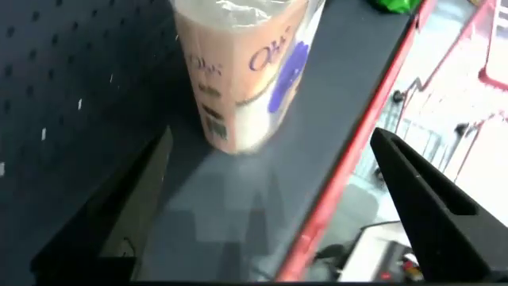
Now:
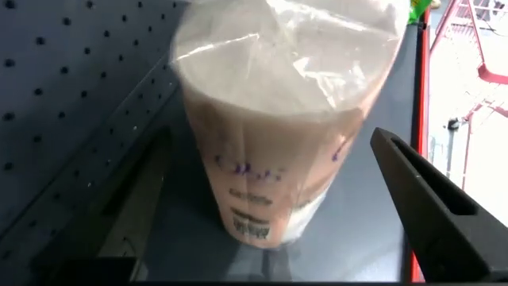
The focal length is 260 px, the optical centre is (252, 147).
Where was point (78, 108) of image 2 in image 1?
[119, 33]
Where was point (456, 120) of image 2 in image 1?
[466, 125]
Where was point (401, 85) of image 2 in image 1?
[373, 63]
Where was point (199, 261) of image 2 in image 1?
[184, 154]
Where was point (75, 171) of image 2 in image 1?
[110, 80]
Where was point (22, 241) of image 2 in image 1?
[72, 116]
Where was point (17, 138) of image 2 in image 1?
[79, 44]
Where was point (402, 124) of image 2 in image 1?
[362, 92]
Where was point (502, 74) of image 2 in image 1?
[500, 80]
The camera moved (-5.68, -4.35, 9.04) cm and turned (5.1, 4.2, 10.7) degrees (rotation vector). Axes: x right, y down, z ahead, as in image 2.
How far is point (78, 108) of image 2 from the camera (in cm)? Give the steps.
Match in image 1: (119, 33)
Lens distortion: small
With the camera's turn undone = (119, 33) rotated by (-5.1, -4.2, -10.7) degrees = (81, 84)
Shift in y = 84 − 108 = -24 px
Pixels from centre = 84 − 147 = -63 px
Depth = (focal length × move down − pixels from centre × move ahead) ÷ shift = (260 × (-4.35) − (-63) × 9.04) ÷ (-24) = (-1131 − (-569.52)) ÷ (-24) = -561.48 ÷ (-24) = 23.4 cm
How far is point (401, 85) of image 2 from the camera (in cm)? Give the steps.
Match in image 1: (373, 63)
Lens distortion: small
With the camera's turn undone = (373, 63) rotated by (-5.1, -4.2, -10.7) degrees = (333, 72)
Shift in x = 333 − 401 = -68 px
Pixels from centre = 333 − 252 = 81 px
Depth = (focal length × move right − pixels from centre × move ahead) ÷ shift = (260 × (-5.68) − 81 × 9.04) ÷ (-68) = (-1476.8 − 732.24) ÷ (-68) = -2209.04 ÷ (-68) = 32.5 cm
